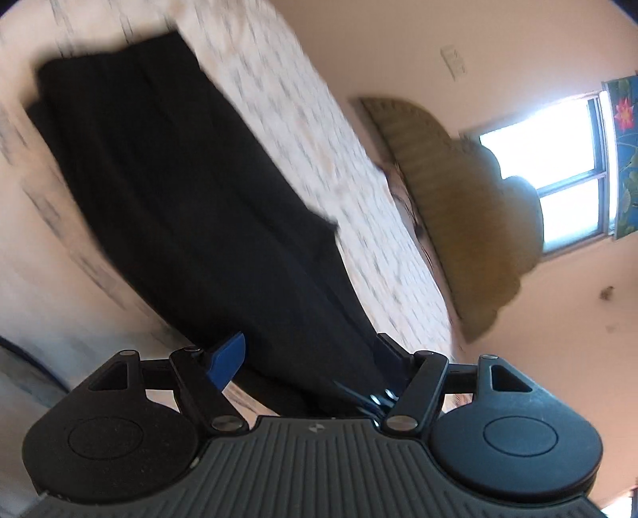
Query: How far is the spot at (214, 28) from me, looking through this camera?
Result: approximately 29.6 centimetres
Query: distance from camera to the spot at (530, 336)?
Result: approximately 205.4 centimetres
Query: How far away does the spot at (250, 40) sit from the point where this was shot?
Result: approximately 37.4 centimetres
Query: Please identify which of the spot at (229, 59) and the spot at (371, 103) is nearest the camera.
Result: the spot at (229, 59)
Query: What's the camera's distance to the spot at (336, 426)?
Result: approximately 6.0 centimetres
